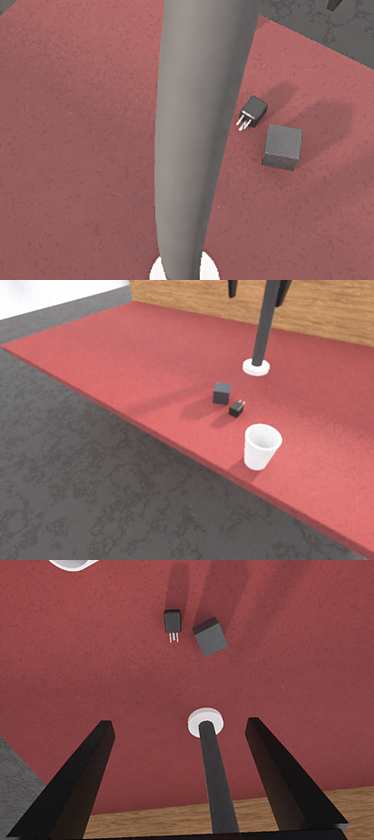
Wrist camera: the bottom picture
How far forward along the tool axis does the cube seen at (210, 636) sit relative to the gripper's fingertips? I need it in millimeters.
240
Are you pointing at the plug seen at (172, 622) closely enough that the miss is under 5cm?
yep
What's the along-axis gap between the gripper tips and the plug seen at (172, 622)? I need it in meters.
0.254
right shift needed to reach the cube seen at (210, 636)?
yep
